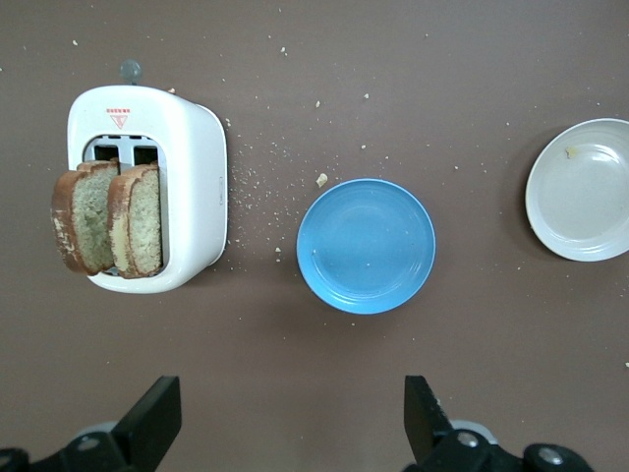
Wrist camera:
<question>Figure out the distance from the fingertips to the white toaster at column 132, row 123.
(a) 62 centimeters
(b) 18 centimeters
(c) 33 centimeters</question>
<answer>c</answer>
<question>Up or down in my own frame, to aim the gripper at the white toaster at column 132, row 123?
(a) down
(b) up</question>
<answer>b</answer>
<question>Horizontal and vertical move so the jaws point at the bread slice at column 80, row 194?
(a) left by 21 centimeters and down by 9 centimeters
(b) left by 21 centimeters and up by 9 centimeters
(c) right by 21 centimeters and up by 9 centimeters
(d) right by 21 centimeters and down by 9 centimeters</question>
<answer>b</answer>
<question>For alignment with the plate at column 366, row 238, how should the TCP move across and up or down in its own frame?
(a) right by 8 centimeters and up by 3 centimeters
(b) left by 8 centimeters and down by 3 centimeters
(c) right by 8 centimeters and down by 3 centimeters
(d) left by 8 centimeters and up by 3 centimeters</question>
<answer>a</answer>
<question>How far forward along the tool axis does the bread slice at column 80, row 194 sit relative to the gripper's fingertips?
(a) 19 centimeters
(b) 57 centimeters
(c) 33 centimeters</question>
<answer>a</answer>
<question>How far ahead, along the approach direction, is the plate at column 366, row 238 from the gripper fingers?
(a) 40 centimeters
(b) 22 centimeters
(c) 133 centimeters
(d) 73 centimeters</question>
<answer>a</answer>
